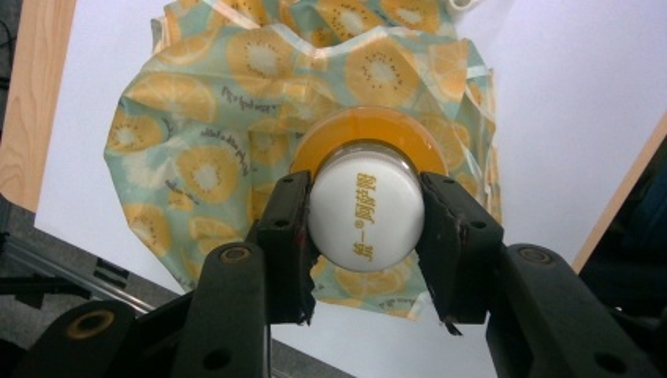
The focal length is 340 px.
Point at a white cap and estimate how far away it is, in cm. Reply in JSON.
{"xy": [367, 203], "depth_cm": 9.2}
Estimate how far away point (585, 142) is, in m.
0.275
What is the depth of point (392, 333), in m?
0.331
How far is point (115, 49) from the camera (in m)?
0.316
